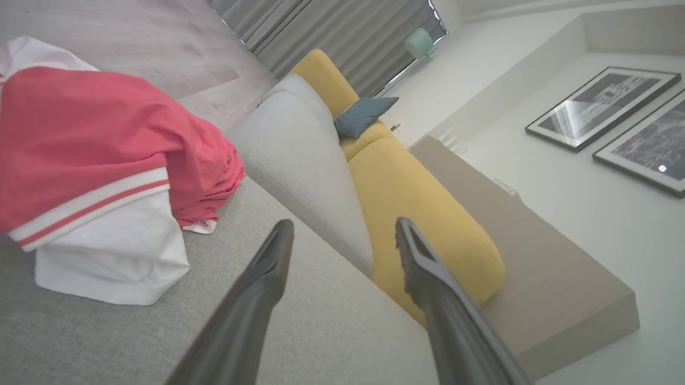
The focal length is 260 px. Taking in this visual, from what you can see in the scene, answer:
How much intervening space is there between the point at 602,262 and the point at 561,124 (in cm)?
92.9

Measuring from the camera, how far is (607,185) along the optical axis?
1.12 meters

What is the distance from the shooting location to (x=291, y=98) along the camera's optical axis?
136.1 cm

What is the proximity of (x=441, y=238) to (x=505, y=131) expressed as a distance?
1.45 metres

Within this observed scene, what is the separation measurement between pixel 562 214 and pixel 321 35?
3.26 metres

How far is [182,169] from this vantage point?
218mm

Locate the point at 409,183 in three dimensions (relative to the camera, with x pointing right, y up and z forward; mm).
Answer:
(288, 89, 1129)

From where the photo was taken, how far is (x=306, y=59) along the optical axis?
2.64 metres

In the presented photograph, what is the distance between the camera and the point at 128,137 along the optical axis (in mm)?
177

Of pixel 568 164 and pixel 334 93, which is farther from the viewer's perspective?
pixel 334 93

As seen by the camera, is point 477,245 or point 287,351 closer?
point 287,351

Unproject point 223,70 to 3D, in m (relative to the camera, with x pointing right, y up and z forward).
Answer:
(-0.873, 0.985, 1.889)

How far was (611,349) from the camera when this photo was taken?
78.7 cm

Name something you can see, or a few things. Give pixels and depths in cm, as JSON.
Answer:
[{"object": "curtain", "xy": [332, 38], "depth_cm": 326.4}, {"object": "blue pillow", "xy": [364, 115], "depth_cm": 191.6}]

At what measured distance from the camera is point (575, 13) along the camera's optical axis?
5.570ft

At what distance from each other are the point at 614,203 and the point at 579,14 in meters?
1.50

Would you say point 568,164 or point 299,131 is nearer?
point 299,131

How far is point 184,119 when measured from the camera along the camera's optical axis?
0.22m
